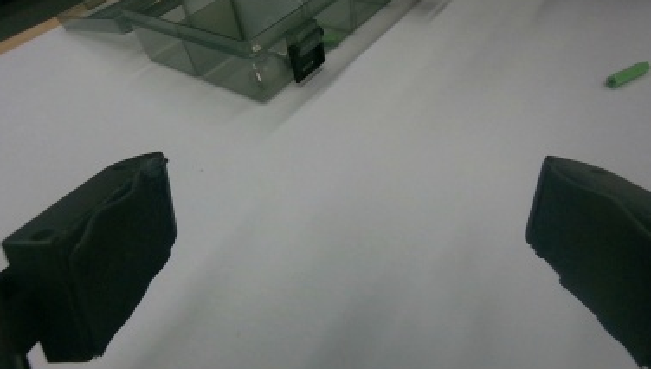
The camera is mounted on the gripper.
What is the true 3D distance from pixel column 262, row 123 to pixel column 631, row 64?
A. 0.210 meters
B. 0.052 meters
C. 0.131 meters
D. 0.082 meters
A. 0.210 meters
Of the two, pixel column 2, row 25 and pixel column 530, row 335, which is closest to the camera?
A. pixel column 530, row 335
B. pixel column 2, row 25
A. pixel column 530, row 335
Does pixel column 262, row 123 lie farther from the camera than pixel column 255, row 298?
A. No
B. Yes
B. Yes
Let me know whether pixel column 286, row 267 is farther from the camera than 0.06 meters.
A. No
B. Yes
B. Yes
